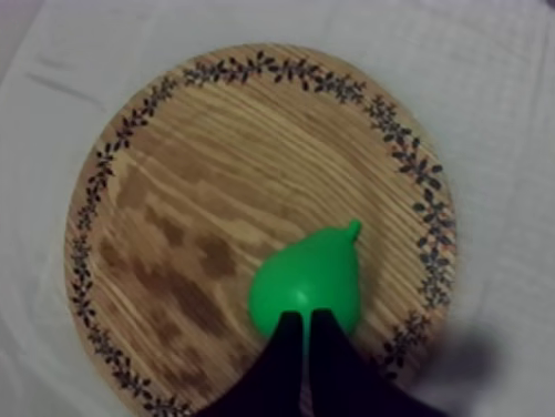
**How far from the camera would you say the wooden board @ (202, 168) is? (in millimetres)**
About 351 mm.

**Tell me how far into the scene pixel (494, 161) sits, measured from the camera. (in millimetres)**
About 281 mm.

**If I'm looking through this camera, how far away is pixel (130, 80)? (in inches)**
About 15.8 in.

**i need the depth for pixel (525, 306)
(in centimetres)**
About 25.8 cm.

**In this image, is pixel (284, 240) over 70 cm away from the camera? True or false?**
False.

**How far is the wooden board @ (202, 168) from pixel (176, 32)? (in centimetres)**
About 15.1 cm.

